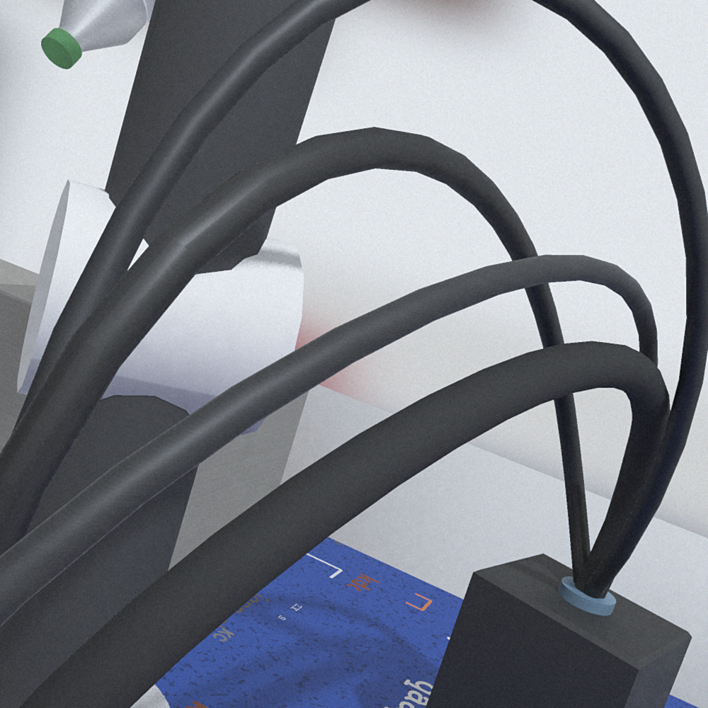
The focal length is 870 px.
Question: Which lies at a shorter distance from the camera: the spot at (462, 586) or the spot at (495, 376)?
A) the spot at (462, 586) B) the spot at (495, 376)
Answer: B

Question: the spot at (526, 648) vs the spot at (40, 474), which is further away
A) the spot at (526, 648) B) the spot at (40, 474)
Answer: A

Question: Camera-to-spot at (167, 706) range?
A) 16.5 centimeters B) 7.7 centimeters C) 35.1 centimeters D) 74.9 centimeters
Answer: C

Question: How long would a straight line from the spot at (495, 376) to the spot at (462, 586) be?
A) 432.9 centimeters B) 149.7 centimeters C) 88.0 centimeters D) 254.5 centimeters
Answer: D

